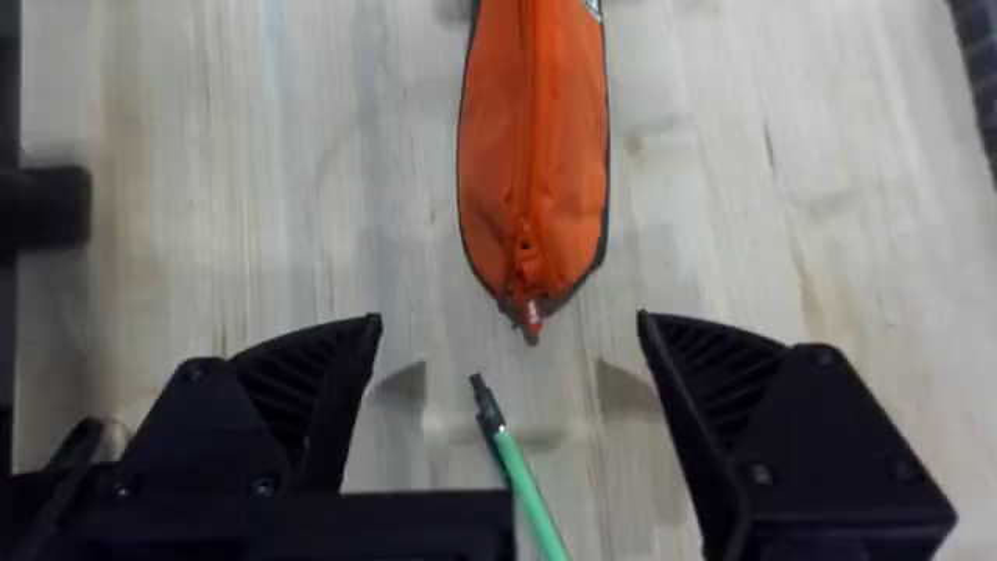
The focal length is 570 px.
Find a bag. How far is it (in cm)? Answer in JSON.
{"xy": [531, 141], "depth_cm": 25.8}
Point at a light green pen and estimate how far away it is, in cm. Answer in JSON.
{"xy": [514, 458], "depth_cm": 31.2}
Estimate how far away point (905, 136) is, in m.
0.360
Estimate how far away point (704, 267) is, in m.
0.342
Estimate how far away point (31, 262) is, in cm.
33.0
